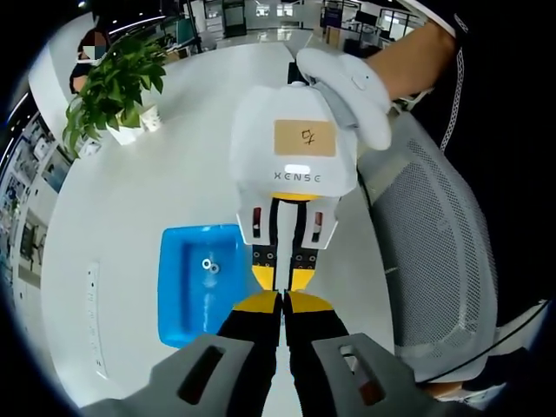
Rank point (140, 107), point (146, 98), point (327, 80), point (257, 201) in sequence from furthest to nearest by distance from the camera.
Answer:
point (146, 98) > point (140, 107) > point (257, 201) > point (327, 80)

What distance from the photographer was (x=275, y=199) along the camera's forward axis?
5.85 inches

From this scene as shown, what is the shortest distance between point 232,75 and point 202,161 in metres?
0.532

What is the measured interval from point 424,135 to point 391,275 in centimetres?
24.6

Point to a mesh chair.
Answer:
(434, 244)

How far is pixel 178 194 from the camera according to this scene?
31.7 cm

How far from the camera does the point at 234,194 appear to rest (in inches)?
12.43

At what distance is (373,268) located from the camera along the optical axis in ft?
0.826

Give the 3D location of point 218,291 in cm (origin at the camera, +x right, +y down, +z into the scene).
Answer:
(-9.1, 11.9, 23.5)

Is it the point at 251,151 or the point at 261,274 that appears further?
the point at 261,274

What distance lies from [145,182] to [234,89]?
1.396 ft

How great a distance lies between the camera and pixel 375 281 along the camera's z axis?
24.1 centimetres

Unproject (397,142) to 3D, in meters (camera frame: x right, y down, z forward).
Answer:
(0.209, -0.121, 0.267)

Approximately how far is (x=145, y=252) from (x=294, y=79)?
1.128 ft

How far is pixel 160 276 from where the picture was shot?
19.4cm

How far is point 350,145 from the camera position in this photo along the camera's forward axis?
0.278ft

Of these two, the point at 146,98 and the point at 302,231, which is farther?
the point at 146,98

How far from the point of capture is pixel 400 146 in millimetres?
264
